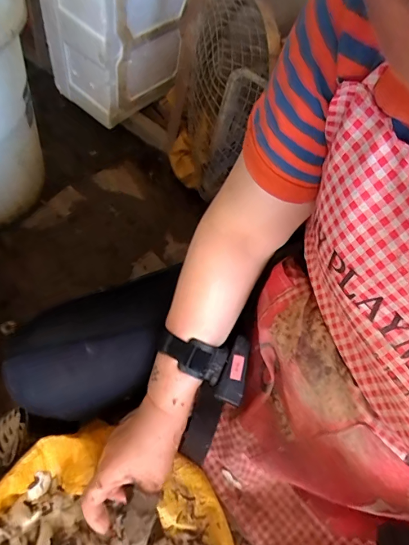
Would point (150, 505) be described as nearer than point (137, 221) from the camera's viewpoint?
Yes

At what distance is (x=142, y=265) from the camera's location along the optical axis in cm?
97.9

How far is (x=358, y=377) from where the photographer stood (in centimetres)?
32.3

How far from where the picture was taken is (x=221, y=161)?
3.119 feet

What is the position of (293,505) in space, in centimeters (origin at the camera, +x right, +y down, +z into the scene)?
(9.6, 25.0, 46.1)

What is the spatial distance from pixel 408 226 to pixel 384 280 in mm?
36

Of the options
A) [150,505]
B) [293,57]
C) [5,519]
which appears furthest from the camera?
[5,519]

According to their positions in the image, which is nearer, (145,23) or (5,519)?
(5,519)

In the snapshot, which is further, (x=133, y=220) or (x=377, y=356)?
(x=133, y=220)

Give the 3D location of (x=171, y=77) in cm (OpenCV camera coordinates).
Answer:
(-10.0, -59.7, 113.0)

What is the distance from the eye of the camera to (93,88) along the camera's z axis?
100.8 centimetres

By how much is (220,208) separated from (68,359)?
0.221 m

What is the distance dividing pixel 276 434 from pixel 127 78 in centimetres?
93.8

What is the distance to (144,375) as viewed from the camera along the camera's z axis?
0.444 m

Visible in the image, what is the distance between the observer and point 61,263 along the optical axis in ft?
3.105

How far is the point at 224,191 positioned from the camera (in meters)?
0.383

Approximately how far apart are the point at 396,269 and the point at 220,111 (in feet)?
2.202

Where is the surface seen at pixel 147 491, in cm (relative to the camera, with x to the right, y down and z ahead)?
(-5.6, 20.6, 39.8)

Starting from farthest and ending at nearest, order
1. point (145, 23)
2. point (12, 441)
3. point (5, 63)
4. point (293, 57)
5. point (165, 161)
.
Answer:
point (165, 161) → point (145, 23) → point (12, 441) → point (5, 63) → point (293, 57)

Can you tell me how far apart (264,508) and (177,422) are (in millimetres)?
166

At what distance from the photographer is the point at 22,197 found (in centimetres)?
101.9

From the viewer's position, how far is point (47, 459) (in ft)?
1.564

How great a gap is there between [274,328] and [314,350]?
1.66 inches
